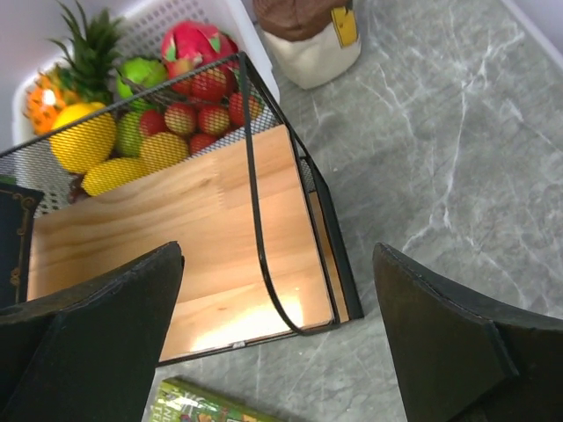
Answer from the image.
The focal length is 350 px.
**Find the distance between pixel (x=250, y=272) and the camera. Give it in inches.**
9.7 in

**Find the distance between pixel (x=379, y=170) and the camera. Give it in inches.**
16.2 in

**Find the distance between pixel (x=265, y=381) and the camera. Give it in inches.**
15.3 in

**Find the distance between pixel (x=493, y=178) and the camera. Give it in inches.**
14.6 in

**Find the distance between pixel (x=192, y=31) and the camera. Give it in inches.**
16.7 in

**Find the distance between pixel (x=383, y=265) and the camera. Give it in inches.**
5.2 in

